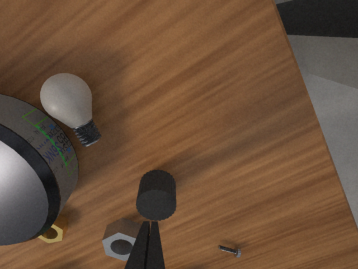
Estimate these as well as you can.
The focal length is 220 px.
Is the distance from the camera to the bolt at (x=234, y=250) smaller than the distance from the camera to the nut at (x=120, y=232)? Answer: no
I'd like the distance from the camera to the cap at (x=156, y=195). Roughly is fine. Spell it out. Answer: five inches
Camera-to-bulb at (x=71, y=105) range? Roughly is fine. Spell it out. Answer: four inches
